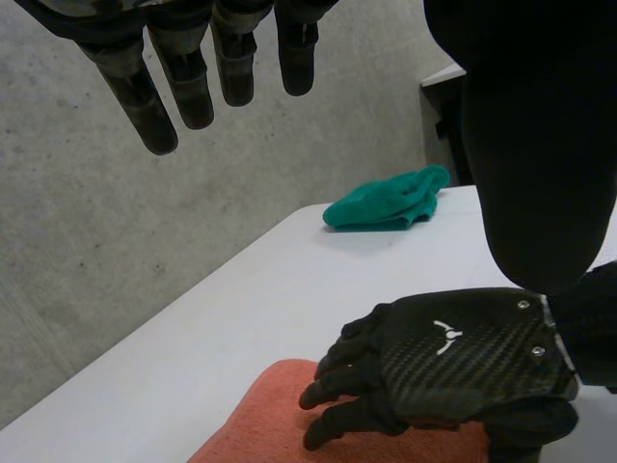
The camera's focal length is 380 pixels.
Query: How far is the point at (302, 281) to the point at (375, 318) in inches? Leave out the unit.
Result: 14.4
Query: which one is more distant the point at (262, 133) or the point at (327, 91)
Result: point at (327, 91)
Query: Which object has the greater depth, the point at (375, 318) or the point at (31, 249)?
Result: point at (31, 249)
